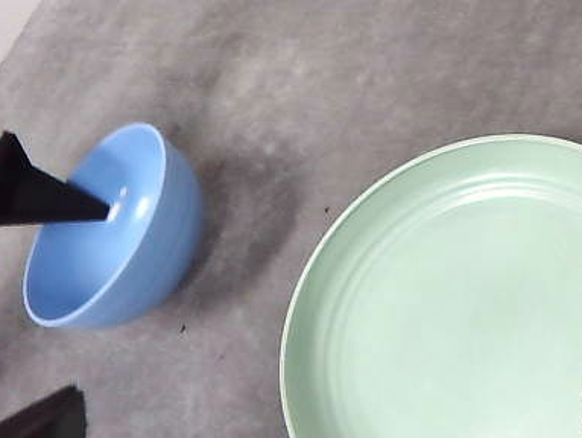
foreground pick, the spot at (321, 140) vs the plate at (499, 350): plate at (499, 350)
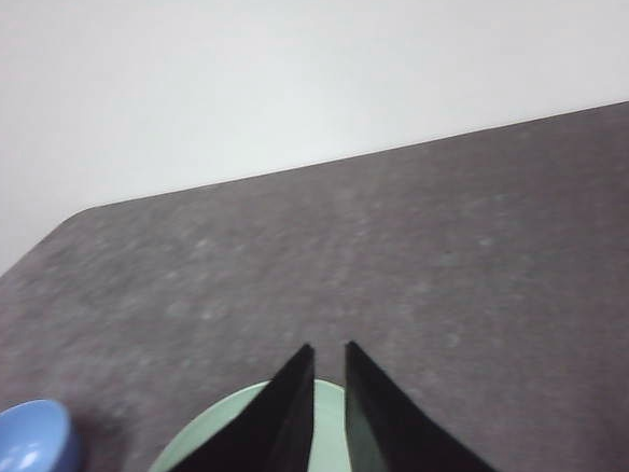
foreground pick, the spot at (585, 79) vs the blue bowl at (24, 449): blue bowl at (24, 449)
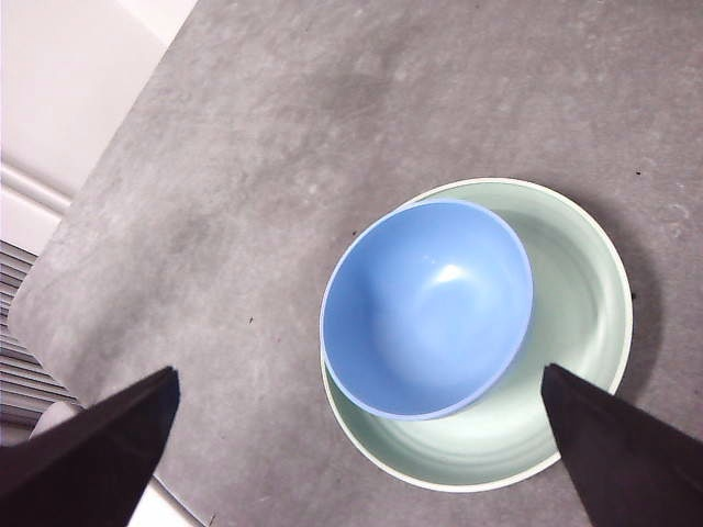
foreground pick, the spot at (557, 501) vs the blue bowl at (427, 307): spot at (557, 501)
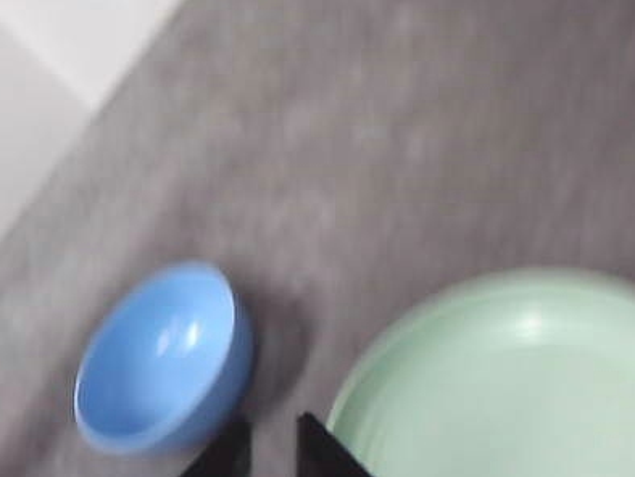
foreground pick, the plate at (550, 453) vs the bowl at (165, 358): plate
